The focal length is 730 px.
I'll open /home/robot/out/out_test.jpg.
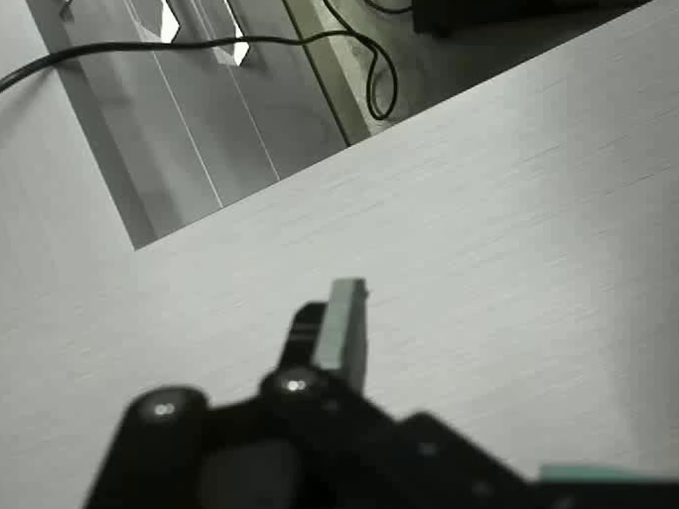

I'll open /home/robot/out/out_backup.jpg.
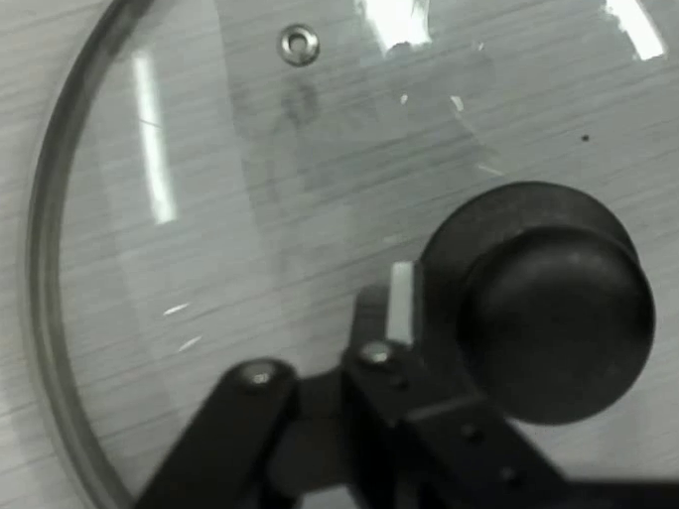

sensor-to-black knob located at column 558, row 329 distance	15.7 centimetres.
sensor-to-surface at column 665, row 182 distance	21.2 centimetres.
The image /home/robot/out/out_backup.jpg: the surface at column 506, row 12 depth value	19.9 centimetres.
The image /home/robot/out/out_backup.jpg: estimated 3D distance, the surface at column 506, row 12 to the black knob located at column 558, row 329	9.5 centimetres.
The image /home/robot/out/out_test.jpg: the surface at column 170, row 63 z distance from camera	87.4 centimetres.
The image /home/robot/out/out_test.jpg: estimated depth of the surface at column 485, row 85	52.4 centimetres.
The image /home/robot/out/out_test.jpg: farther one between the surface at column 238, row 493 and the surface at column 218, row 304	The surface at column 218, row 304.
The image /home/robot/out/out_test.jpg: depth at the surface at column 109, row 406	68.4 centimetres.
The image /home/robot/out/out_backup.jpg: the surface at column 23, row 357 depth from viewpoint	21.5 centimetres.
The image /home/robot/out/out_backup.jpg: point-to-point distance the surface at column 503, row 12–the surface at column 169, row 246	11.5 centimetres.
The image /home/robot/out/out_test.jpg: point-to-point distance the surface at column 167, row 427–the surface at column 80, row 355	61.7 centimetres.
